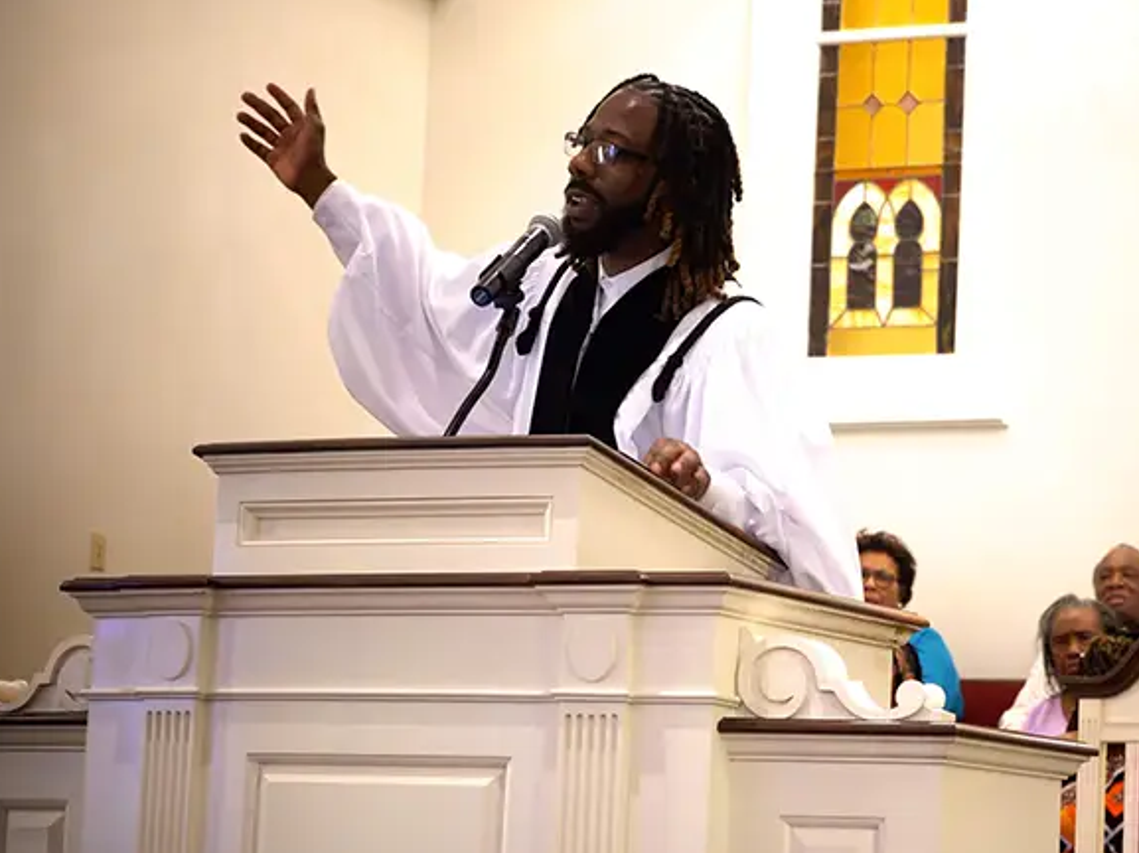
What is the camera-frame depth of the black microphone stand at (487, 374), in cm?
419.1
